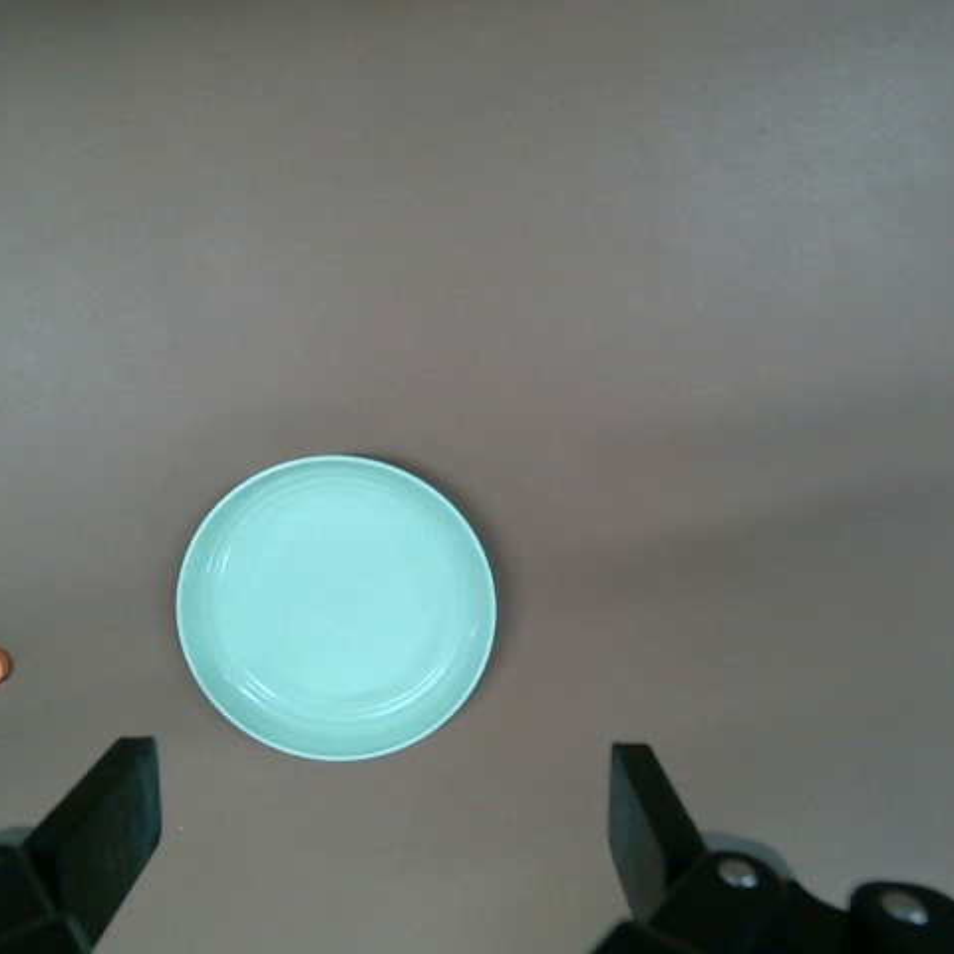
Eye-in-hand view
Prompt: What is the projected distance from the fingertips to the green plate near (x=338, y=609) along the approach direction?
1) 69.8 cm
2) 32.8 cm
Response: 2

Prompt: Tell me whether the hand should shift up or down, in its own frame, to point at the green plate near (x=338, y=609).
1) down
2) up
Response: 1

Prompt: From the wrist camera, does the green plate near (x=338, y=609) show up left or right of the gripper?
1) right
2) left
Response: 2

